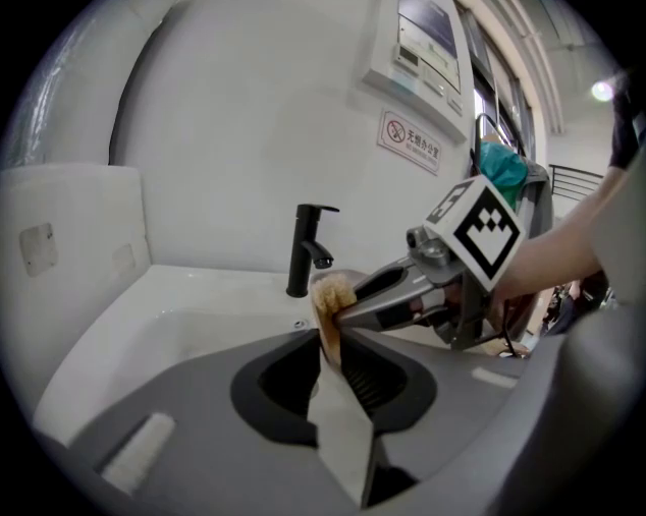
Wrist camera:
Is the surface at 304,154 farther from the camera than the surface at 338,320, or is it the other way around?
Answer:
The surface at 304,154
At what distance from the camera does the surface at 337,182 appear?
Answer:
34.2 cm
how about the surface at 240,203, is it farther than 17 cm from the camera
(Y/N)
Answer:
Y
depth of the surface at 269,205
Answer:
32.0 cm
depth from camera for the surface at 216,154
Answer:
24.8 cm
